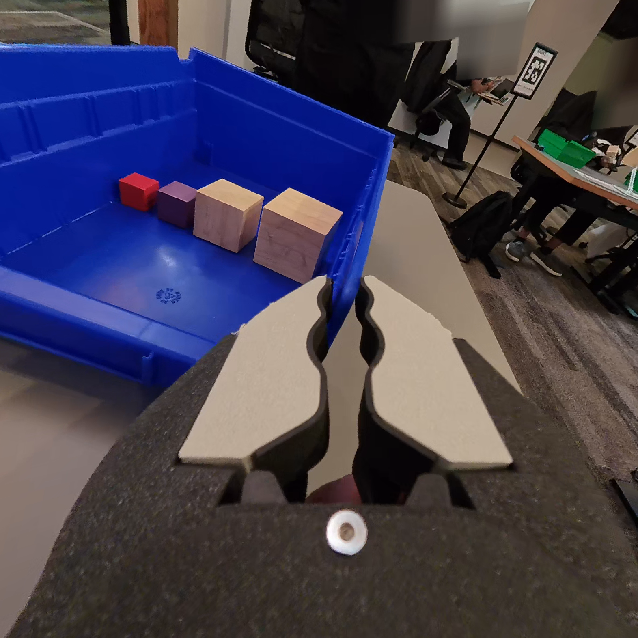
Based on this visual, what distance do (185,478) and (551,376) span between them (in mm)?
1849

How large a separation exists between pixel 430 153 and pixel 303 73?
10.291 ft

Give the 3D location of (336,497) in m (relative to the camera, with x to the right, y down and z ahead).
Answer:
(0.010, 0.086, 0.162)

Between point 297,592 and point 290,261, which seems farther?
point 290,261

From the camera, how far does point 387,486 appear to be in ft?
0.557

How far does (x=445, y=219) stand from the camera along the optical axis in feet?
8.239

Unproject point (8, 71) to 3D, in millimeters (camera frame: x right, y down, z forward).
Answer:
(-159, -129, 178)

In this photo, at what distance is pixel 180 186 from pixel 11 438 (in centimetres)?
19.7

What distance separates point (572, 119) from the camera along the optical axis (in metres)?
2.080

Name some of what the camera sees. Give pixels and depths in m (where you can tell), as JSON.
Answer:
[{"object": "blue bin", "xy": [81, 120], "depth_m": 0.220}, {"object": "stand", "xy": [537, 69], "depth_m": 2.177}, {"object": "desk", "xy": [604, 181]}]

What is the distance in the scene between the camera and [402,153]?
3.547m

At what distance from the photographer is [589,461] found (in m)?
1.192

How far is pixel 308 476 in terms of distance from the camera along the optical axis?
0.566ft

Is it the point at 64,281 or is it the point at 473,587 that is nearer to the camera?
the point at 473,587

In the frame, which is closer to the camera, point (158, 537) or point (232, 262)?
point (158, 537)

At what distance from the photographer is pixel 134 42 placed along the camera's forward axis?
3203mm

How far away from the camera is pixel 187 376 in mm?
84

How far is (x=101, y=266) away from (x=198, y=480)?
0.692 ft
